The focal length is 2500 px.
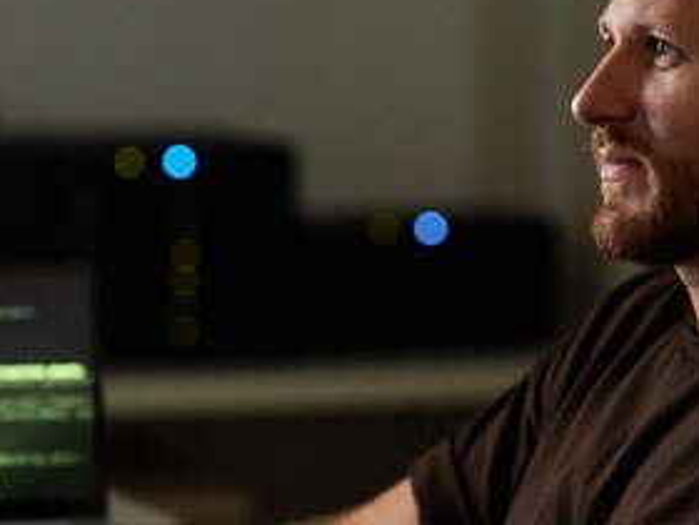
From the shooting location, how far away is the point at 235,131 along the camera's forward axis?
13.9 feet

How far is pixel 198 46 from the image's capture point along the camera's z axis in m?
4.29

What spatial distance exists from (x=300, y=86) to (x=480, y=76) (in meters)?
0.32

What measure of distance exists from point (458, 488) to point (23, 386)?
0.40 metres

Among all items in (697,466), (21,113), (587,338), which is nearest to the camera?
(697,466)

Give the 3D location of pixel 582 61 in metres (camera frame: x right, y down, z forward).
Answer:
(0.39, -0.34, 4.24)

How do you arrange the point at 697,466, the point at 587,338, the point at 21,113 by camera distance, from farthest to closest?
the point at 21,113
the point at 587,338
the point at 697,466

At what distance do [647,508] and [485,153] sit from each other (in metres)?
2.77

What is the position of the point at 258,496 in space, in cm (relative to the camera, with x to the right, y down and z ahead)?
(-15, 40, 424)

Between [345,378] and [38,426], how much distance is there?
1638 millimetres

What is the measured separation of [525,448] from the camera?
1964 millimetres

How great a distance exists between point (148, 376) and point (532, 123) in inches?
39.5

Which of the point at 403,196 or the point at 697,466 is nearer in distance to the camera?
the point at 697,466

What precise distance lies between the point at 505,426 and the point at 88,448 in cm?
38

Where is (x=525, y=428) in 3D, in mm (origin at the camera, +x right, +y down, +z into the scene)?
(139, 131, 1969)

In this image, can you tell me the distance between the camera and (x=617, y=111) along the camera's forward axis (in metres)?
1.72

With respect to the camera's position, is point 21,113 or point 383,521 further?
point 21,113

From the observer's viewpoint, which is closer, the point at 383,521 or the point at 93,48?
the point at 383,521

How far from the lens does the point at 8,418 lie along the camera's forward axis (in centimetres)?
213

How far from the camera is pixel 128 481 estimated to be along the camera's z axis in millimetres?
3707

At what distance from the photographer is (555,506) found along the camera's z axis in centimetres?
181

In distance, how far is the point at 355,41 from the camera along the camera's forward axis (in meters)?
4.36

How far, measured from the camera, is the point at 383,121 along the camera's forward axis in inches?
172
